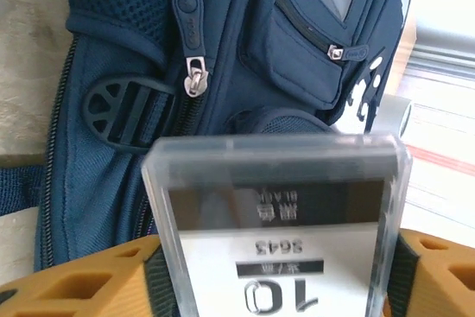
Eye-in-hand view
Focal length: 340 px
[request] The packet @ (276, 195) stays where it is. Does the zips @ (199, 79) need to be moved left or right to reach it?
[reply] right
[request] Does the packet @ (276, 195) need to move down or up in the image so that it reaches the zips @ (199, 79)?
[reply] up
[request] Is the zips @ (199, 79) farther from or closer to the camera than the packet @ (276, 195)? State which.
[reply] farther
